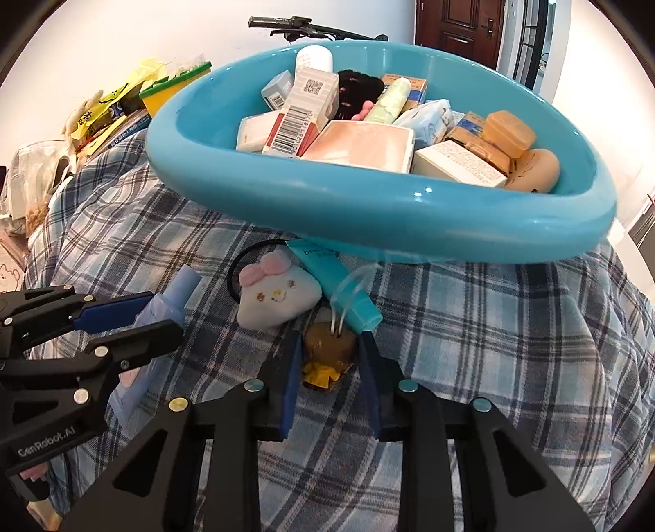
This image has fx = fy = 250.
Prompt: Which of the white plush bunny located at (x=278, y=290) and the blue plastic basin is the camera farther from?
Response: the white plush bunny

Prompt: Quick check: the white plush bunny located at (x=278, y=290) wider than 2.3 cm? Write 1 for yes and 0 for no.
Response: 1

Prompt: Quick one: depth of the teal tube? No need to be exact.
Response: about 14 cm

